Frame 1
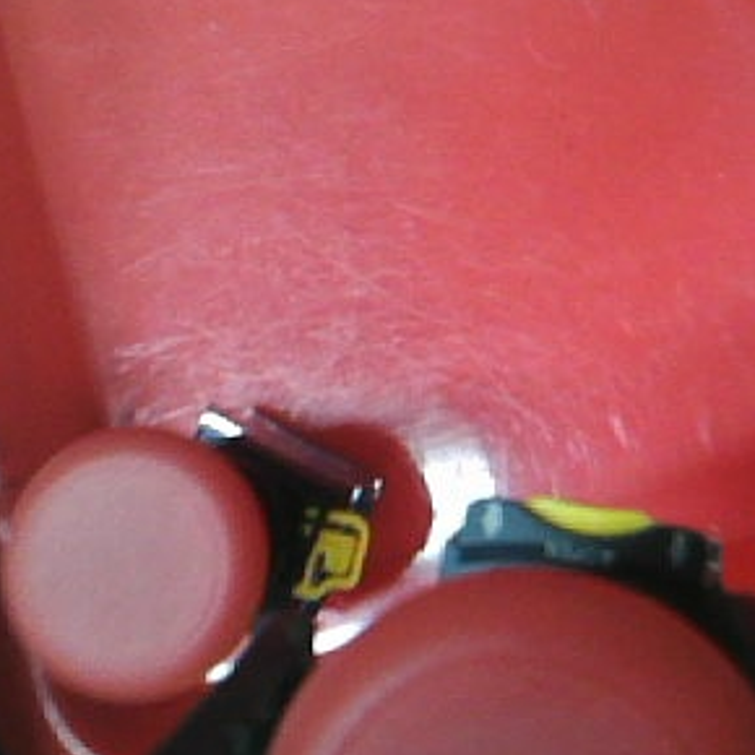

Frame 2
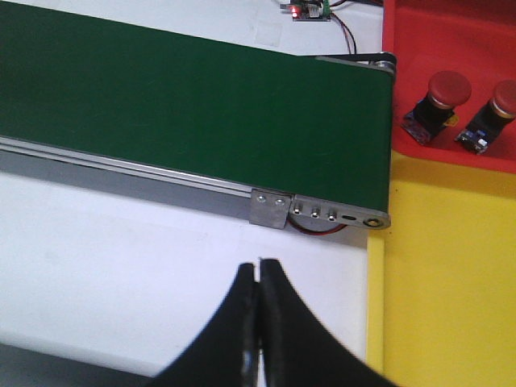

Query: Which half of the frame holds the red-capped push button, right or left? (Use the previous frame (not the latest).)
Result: left
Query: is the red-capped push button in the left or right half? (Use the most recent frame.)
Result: right
